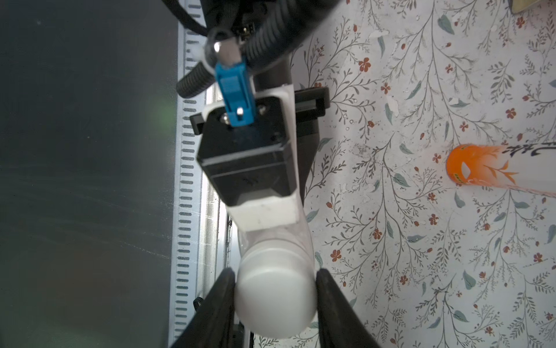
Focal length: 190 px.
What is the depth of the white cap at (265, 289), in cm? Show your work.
True span: about 3.5 cm
Endpoints: (235, 289), (316, 289)
Apparent span = 316 - 235 = 81 px
Depth = focal length * true span / apparent span = 190 * 3.5 / 81 = 8.2 cm
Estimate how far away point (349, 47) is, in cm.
28.9
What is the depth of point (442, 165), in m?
0.310
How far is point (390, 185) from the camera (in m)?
0.309
